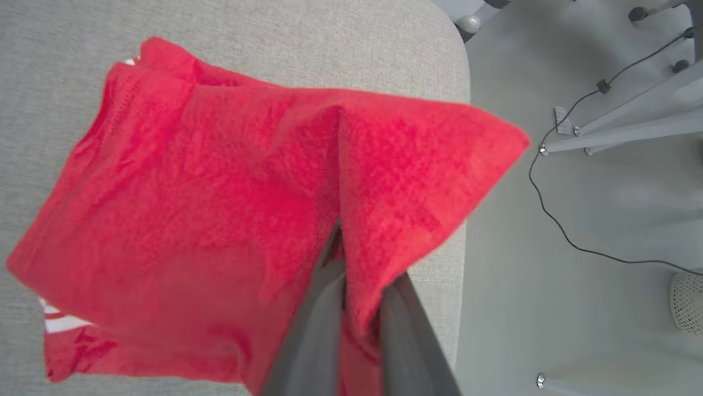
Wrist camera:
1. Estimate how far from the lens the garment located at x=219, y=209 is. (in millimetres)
147 millimetres
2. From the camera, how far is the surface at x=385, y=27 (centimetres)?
26.6 centimetres
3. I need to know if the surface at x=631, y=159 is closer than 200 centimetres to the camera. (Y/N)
Y
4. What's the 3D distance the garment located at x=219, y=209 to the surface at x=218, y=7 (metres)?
0.159 metres
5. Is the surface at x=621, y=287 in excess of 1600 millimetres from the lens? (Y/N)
N
